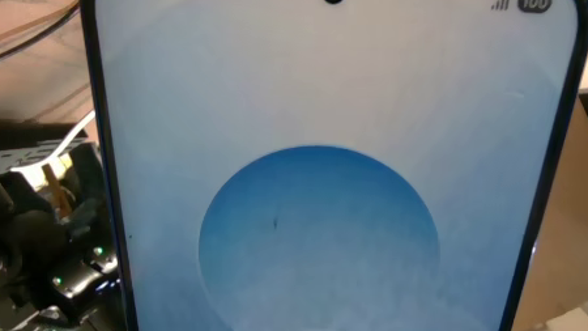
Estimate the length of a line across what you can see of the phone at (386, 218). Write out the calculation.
True span ≈ 7.6 cm
Edge pixels: (114, 218), (540, 218)
Apparent span = 540 − 114 = 426 px
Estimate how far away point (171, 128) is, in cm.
7.0
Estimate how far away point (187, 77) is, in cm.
6.7
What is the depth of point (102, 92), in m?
0.068
